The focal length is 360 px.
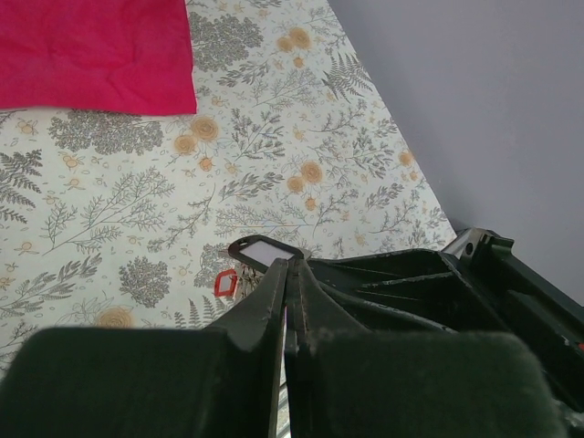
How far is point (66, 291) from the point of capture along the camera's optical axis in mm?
392

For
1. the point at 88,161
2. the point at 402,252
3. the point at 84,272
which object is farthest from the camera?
the point at 88,161

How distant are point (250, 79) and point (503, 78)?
0.42 m

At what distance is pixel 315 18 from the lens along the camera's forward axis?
0.68 meters

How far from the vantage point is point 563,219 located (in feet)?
2.00

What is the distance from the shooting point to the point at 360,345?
3.3cm

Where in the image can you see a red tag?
(225, 284)

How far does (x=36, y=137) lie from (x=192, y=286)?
0.26 m

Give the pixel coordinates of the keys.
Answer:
(245,287)

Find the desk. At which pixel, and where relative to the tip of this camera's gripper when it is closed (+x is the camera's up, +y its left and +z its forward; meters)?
[119, 202], offset (0.046, 0.214, 0.291)

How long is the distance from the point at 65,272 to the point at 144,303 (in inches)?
3.66

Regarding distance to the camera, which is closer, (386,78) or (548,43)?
(548,43)

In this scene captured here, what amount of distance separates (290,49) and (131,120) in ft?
1.04

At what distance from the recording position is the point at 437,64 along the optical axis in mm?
652

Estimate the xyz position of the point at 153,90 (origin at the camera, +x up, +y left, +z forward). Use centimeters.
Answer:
(18.2, 19.2, 48.1)

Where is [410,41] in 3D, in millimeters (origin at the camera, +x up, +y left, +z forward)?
(348, -221, 670)

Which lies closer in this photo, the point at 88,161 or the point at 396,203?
the point at 88,161

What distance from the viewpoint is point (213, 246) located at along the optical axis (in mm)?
481

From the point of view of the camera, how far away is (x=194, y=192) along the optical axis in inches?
19.17

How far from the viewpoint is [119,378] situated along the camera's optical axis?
31mm

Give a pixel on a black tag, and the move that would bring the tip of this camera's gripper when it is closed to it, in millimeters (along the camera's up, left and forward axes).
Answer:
[265,249], offset (4, 12, 49)
